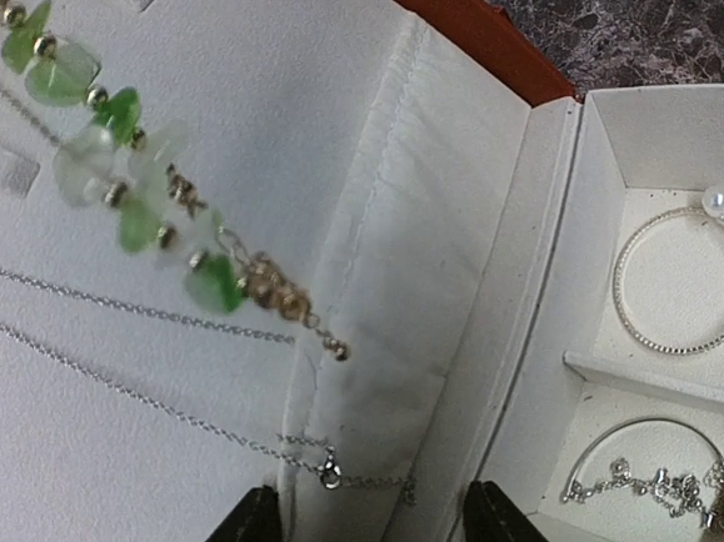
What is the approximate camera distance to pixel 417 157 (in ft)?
0.349

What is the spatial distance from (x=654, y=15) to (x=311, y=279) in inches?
9.80

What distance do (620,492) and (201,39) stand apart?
18.0 centimetres

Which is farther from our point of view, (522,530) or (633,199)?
(633,199)

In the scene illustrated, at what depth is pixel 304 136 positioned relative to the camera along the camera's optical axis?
91mm

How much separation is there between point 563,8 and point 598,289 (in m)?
0.203

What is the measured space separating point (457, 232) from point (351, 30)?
0.197 feet

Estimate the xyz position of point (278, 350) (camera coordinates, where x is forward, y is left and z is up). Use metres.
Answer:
(0.089, 0.018, -0.017)

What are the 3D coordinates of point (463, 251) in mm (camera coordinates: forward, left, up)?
(114, -27, 5)

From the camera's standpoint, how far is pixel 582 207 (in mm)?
121

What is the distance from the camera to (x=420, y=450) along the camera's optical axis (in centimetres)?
10.8

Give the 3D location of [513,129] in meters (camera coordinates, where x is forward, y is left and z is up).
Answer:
(0.126, -0.048, 0.045)

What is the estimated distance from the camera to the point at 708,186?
127 millimetres

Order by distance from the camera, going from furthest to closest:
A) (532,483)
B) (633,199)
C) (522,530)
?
(633,199)
(532,483)
(522,530)

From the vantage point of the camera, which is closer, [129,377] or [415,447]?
[129,377]

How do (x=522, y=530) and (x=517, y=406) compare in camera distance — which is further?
(x=517, y=406)

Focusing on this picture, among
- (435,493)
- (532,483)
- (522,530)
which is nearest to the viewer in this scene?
(522,530)

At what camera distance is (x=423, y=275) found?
0.106 m

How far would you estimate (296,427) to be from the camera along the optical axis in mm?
90

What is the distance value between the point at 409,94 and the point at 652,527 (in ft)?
0.518

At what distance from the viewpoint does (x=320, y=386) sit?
93 millimetres

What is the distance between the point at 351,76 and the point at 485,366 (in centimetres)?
8.0

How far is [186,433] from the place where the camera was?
0.078 m
